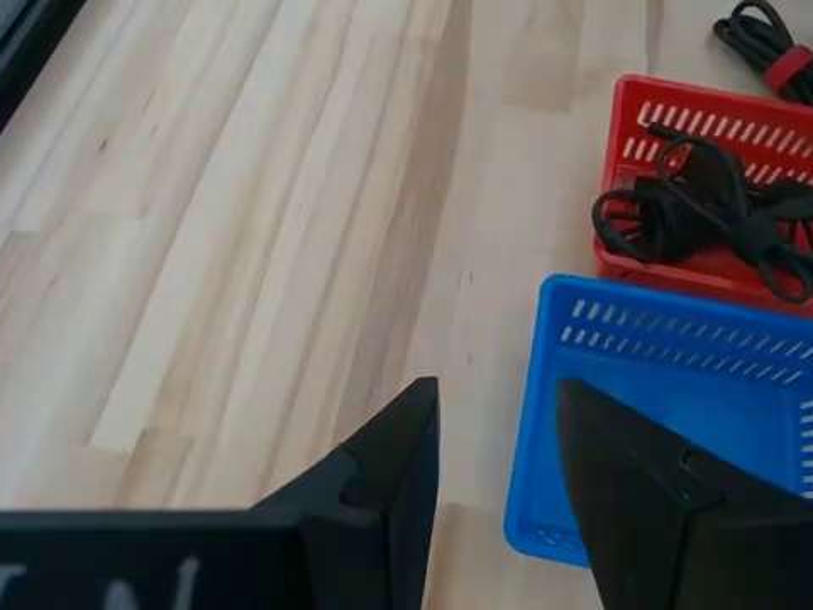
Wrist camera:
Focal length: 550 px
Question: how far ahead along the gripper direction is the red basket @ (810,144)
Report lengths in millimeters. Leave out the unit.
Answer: 202

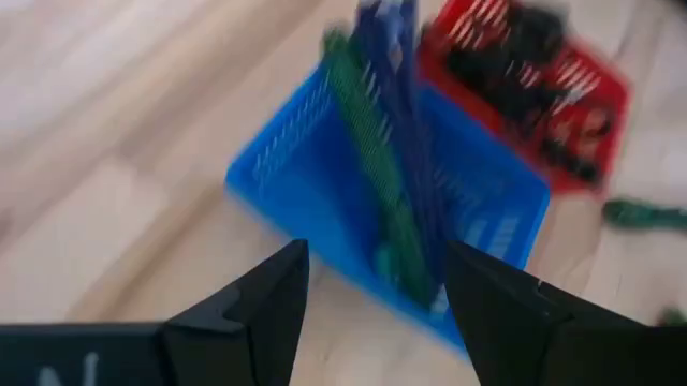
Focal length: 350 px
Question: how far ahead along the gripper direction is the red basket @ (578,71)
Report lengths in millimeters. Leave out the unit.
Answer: 182

